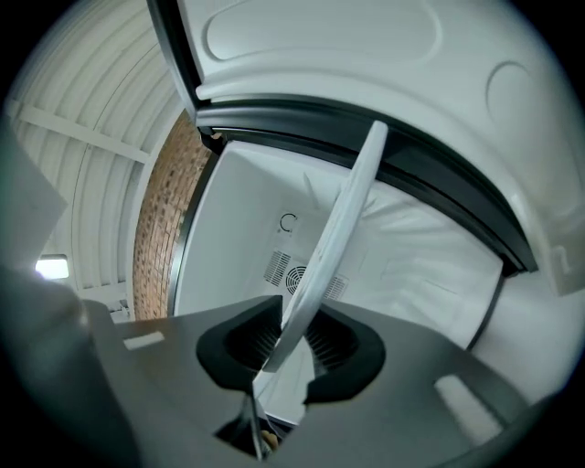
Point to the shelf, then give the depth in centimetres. (335, 238), 6.6 cm
